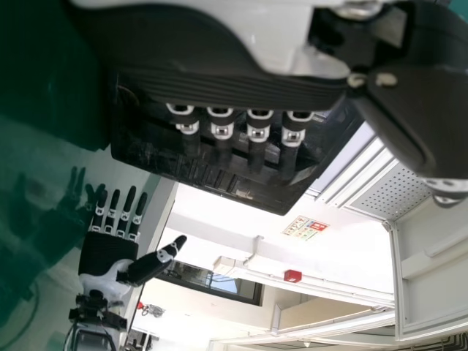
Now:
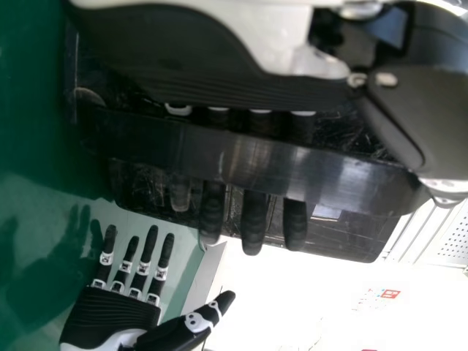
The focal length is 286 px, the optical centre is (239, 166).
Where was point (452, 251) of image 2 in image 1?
[374, 204]
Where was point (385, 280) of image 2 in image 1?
[314, 214]
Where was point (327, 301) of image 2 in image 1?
[264, 222]
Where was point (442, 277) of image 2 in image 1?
[364, 223]
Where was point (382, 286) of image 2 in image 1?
[312, 218]
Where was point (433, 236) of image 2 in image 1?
[359, 190]
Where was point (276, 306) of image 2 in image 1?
[220, 220]
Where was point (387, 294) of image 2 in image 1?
[316, 226]
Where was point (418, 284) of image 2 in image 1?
[342, 223]
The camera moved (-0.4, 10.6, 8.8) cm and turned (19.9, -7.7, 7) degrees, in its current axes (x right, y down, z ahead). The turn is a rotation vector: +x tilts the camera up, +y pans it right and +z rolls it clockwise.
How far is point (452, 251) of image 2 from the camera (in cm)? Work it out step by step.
Match in image 1: (374, 204)
Lens distortion: too large to triangulate
Estimated depth ≈ 61.6 cm
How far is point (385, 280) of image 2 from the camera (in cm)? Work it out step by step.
Match in image 1: (314, 214)
Lens distortion: too large to triangulate
Estimated depth ≈ 73.2 cm
